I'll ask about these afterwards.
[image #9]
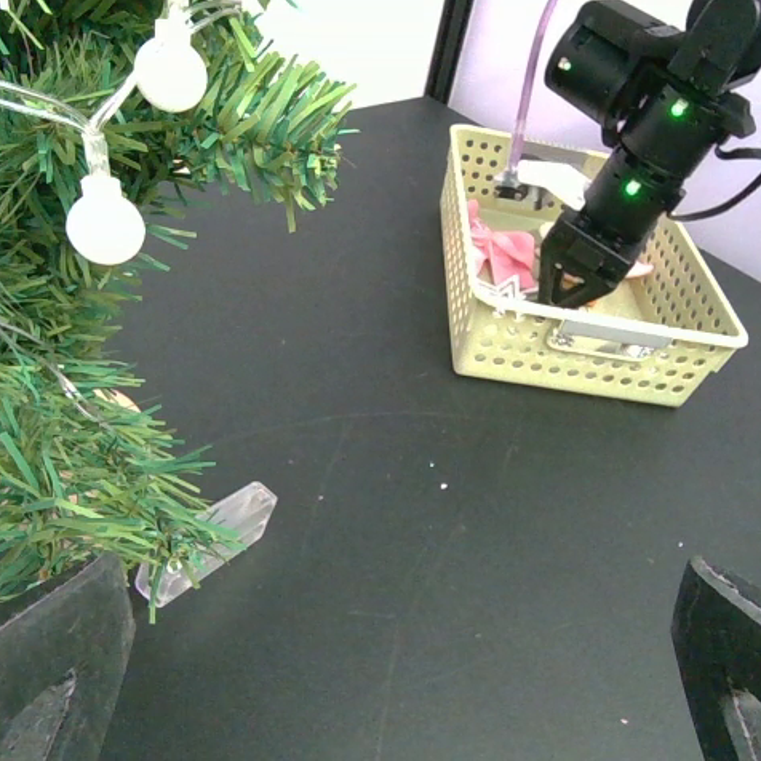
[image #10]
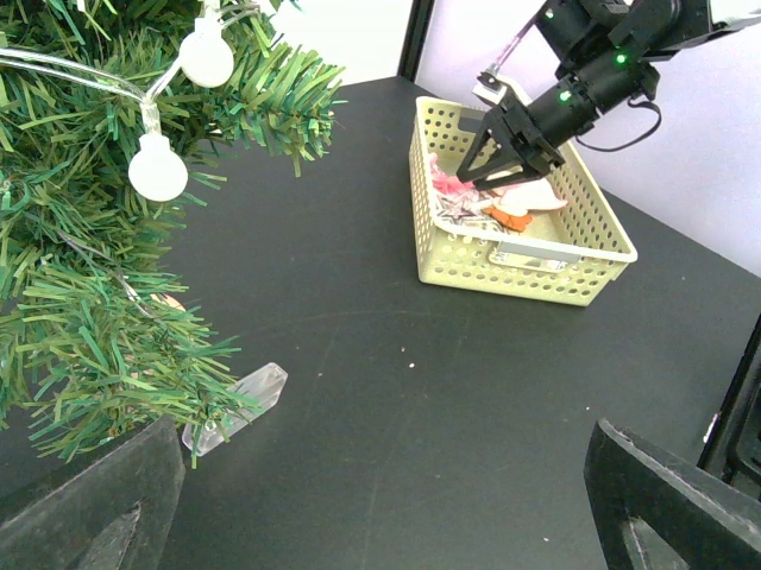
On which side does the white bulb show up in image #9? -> Left.
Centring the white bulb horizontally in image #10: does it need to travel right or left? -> Right.
